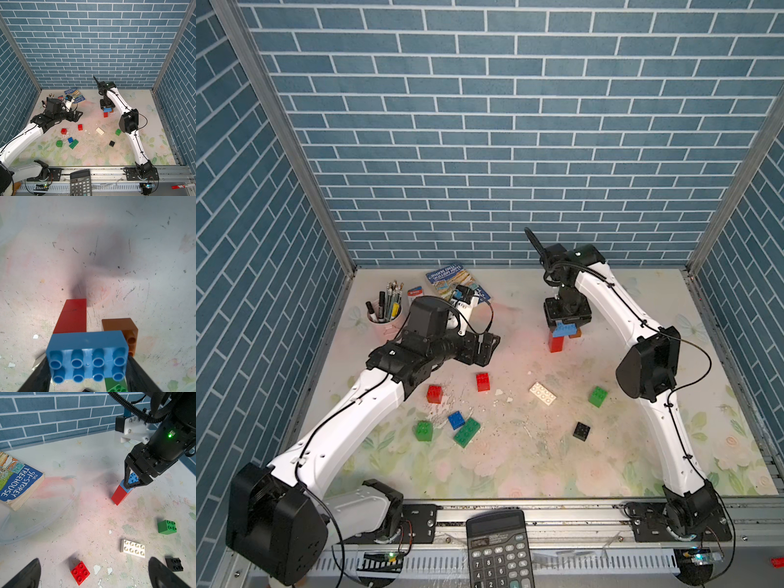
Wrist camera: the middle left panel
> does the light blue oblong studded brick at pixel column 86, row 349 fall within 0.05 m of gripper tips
yes
